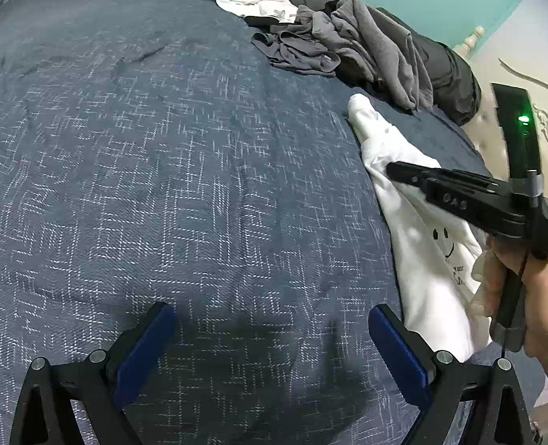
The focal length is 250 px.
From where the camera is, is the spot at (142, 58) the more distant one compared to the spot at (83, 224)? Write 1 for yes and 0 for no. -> 1
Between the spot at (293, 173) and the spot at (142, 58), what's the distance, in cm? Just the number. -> 18.0
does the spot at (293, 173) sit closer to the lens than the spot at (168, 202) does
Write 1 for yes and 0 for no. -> 0
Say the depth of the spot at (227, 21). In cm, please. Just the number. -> 30.7
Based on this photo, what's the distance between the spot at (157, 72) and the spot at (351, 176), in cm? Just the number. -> 19.3
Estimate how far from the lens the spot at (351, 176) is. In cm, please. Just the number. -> 21.0
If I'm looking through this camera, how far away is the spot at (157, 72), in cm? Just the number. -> 17.0
